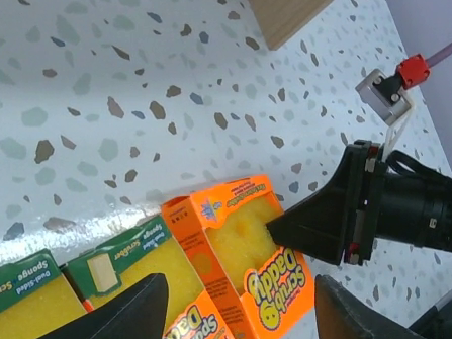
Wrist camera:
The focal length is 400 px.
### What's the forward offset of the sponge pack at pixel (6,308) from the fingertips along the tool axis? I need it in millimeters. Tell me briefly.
Approx. 18 mm.

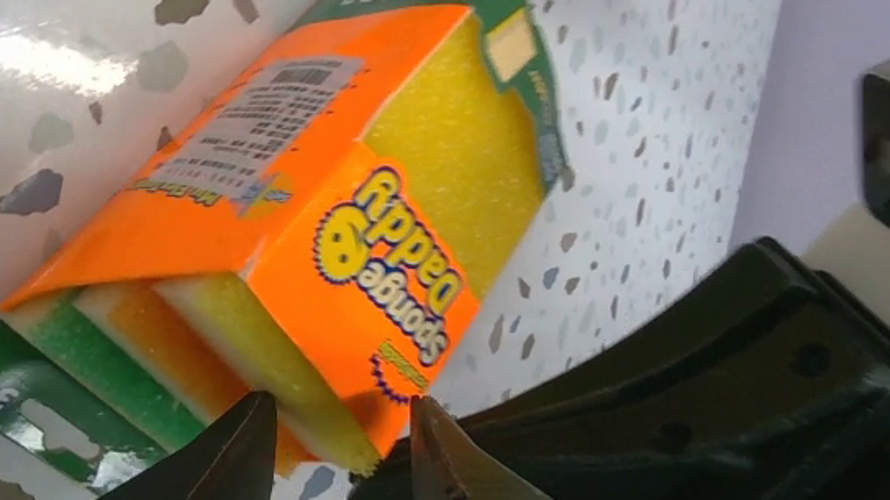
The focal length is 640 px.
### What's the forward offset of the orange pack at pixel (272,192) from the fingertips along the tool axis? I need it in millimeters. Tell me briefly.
Approx. 20 mm.

